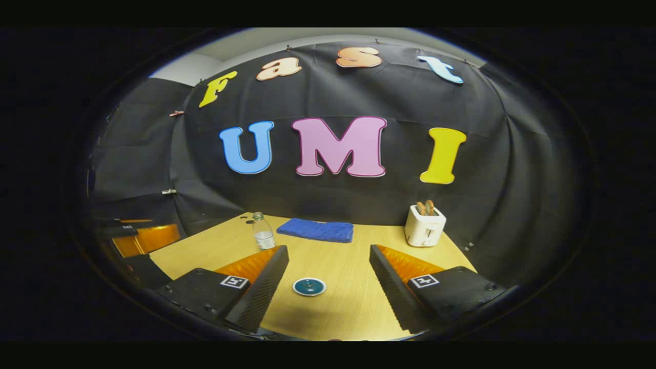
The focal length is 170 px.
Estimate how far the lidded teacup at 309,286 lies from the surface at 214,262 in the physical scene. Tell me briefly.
approx 40 centimetres
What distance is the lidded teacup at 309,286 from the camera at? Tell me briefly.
Roughly 40 centimetres.
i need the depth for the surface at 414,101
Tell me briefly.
Close to 54 centimetres.
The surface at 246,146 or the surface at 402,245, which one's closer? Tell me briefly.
The surface at 402,245 is closer to the camera.
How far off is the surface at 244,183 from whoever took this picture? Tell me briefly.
The depth is 85 centimetres.
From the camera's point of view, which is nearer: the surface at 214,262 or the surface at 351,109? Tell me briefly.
The surface at 214,262, by the look of it.
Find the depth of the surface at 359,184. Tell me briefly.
Estimated at 73 centimetres.
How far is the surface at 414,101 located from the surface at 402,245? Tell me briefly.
Roughly 72 centimetres.
